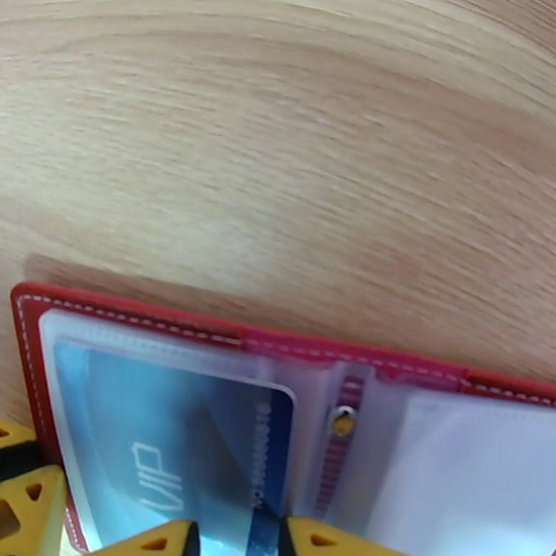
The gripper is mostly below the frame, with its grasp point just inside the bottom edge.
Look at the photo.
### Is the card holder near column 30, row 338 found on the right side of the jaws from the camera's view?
no

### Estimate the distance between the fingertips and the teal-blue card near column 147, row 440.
31 mm

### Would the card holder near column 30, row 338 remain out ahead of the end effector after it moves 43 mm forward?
no

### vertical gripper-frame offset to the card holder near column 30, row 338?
37 mm up

